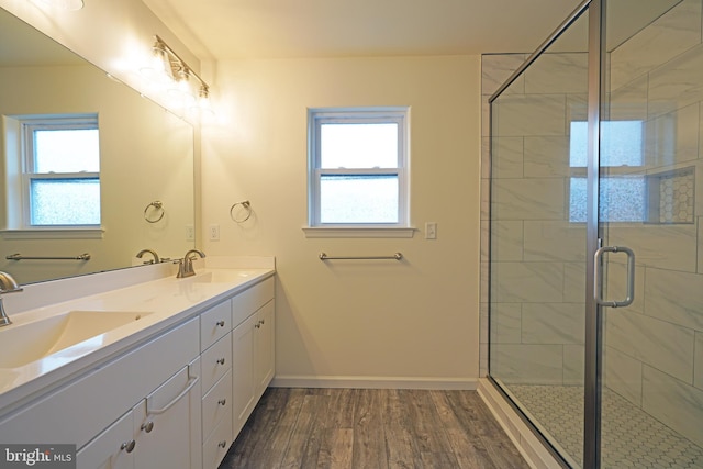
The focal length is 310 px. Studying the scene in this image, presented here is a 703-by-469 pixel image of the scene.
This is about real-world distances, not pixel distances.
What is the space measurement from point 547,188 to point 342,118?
146 centimetres

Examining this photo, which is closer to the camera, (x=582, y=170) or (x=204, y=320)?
(x=204, y=320)

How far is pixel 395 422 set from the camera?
1.77 metres

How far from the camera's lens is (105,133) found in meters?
1.40

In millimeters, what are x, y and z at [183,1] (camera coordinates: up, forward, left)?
(1237, 1631, 890)

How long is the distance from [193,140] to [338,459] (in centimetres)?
209

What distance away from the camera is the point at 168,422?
97cm

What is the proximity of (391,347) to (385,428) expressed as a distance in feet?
1.77

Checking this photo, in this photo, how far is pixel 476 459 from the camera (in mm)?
1498

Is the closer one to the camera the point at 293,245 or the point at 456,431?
the point at 456,431

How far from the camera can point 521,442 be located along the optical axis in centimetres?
158

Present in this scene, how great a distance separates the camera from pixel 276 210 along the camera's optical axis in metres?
2.16

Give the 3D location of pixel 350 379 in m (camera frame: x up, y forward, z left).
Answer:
(-1.02, 2.15, 0.00)

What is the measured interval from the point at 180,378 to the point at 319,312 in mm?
1183

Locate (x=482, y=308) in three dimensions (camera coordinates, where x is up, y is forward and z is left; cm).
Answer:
(-51, 213, -91)

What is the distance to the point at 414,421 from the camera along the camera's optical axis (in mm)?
1786

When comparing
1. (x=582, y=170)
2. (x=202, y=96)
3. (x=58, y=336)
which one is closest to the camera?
(x=58, y=336)

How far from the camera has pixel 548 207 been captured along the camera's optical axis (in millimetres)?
1936

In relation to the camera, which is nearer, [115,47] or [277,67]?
[115,47]

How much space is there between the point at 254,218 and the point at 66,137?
1077mm

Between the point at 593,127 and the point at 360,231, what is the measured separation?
4.39 feet

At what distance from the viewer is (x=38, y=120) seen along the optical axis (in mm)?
1126

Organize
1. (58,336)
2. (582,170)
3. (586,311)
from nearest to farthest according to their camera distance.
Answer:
(58,336) < (586,311) < (582,170)
